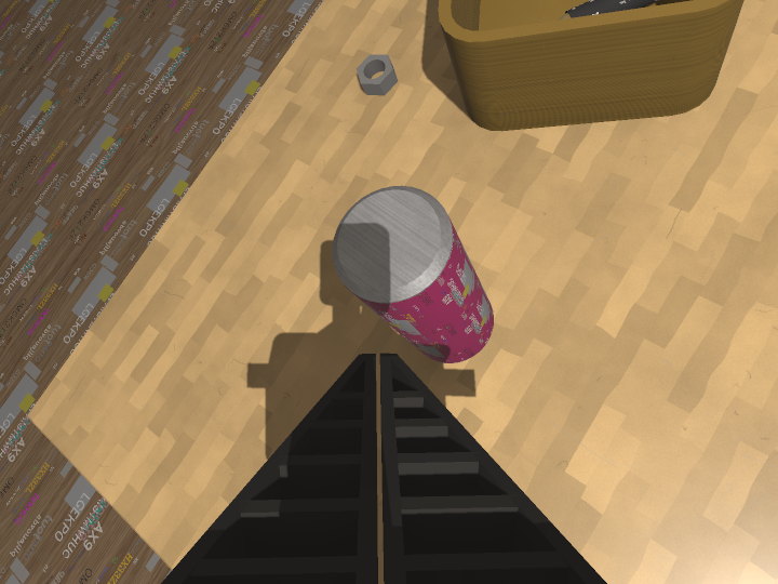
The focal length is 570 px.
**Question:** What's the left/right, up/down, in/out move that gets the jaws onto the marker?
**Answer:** 150 mm right / 102 mm up / 295 mm forward

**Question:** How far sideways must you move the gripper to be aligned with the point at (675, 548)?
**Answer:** 148 mm right

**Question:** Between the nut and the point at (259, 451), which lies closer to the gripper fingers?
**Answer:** the point at (259, 451)

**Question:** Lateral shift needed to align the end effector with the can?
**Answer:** 15 mm right

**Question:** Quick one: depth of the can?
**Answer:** 229 mm

